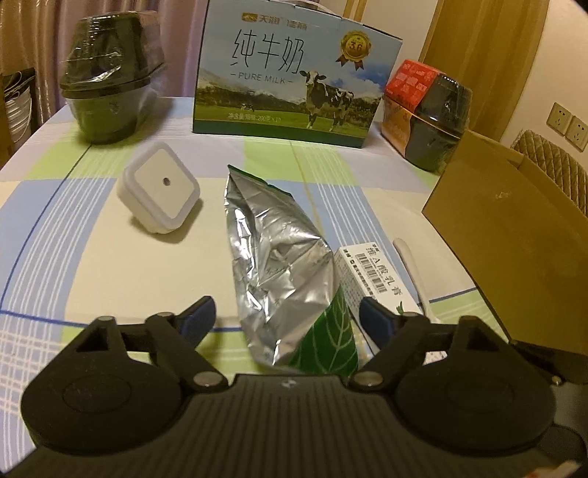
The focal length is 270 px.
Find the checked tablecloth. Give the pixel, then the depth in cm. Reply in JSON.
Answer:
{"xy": [92, 257], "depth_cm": 17.8}

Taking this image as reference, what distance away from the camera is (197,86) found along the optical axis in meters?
0.303

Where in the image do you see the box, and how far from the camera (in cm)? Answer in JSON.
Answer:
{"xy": [371, 272], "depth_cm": 20.0}

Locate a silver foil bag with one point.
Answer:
(279,257)

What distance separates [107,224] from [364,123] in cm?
38.0

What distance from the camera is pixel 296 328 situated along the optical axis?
13.5cm

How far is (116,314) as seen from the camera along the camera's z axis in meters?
0.155

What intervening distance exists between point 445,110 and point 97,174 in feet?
1.646

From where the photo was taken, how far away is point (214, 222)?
0.240 meters

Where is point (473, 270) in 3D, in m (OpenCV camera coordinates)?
(0.210, 0.041, 0.259)

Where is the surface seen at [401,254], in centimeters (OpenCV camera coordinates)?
(11.4, 2.2, 26.2)

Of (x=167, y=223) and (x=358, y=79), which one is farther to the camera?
(x=358, y=79)

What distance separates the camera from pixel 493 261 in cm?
23.3

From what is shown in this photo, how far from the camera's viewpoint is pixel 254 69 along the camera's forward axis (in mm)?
305

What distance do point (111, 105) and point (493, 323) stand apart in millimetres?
496

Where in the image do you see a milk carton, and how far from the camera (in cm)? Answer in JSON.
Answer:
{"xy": [294, 81], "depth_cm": 32.8}

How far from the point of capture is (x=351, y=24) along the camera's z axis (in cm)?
27.9

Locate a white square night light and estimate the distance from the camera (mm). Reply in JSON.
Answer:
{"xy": [159, 193], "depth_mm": 195}

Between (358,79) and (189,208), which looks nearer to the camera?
(189,208)

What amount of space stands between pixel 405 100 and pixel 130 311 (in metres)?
0.490

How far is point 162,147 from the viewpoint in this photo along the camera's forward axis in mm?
209

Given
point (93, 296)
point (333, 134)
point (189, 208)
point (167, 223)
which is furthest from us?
point (333, 134)
